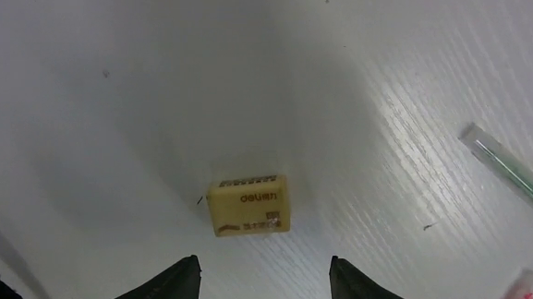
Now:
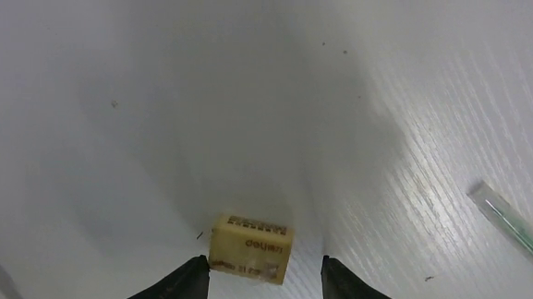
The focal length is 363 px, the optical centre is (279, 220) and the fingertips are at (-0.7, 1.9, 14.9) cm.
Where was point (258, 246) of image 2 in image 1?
[253, 199]
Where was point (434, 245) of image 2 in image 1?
[430, 192]
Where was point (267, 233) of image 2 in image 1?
[258, 184]
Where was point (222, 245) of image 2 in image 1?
[219, 211]
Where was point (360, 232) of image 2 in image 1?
[356, 184]
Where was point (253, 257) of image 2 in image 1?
[253, 213]
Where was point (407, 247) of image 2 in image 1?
[403, 197]
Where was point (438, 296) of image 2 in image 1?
[437, 245]
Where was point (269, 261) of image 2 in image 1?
[269, 211]
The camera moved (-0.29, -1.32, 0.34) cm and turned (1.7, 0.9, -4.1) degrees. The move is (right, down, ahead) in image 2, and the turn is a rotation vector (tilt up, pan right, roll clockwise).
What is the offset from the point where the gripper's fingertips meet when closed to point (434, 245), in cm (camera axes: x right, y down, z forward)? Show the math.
Same point in image 1: (430, 192)
Lens distortion: small
Corrected for the turn = (430, 192) rotated by (-1.7, -0.9, 4.1) degrees = (424, 214)
Shift in y = 214 − 245 = -31 px
Pixels from centre = 214 − 220 = -6 px
Depth = (focal length × move down − pixels from centre × move ahead) ÷ shift = (363 × (-1.32) − (-6) × 0.34) ÷ (-31) = (-479.16 − (-2.04)) ÷ (-31) = -477.12 ÷ (-31) = 15.4 cm
Right of the camera = (x − centre x) × depth ÷ focal length = (434 − 279) × 15.4 ÷ 363 = 6.6 cm
Down from the camera = (y − centre y) × depth ÷ focal length = (245 − 220) × 15.4 ÷ 363 = 1.1 cm
From the fingertips = (right, down, depth) − fingertips = (6.6, 1.1, 15.4) − (-0.7, 1.9, 14.9) = (7.3, -0.8, 0.5) cm
Would the fingertips close on that exact spot? no
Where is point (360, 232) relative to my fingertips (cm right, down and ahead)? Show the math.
Same point in image 1: (356, 184)
Lens distortion: small
Corrected for the turn = (356, 184) rotated by (-1.7, -0.9, 4.1) degrees = (352, 200)
Shift in y = 200 − 232 = -32 px
Pixels from centre = 200 − 220 = -20 px
Depth = (focal length × move down − pixels from centre × move ahead) ÷ shift = (363 × (-1.32) − (-20) × 0.34) ÷ (-32) = (-479.16 − (-6.8)) ÷ (-32) = -472.36 ÷ (-32) = 14.8 cm
Right of the camera = (x − centre x) × depth ÷ focal length = (360 − 279) × 14.8 ÷ 363 = 3.3 cm
Down from the camera = (y − centre y) × depth ÷ focal length = (232 − 220) × 14.8 ÷ 363 = 0.5 cm
From the fingertips = (right, down, depth) − fingertips = (3.3, 0.5, 14.8) − (-0.7, 1.9, 14.9) = (4.0, -1.4, -0.1) cm
Would the fingertips close on that exact spot? maybe
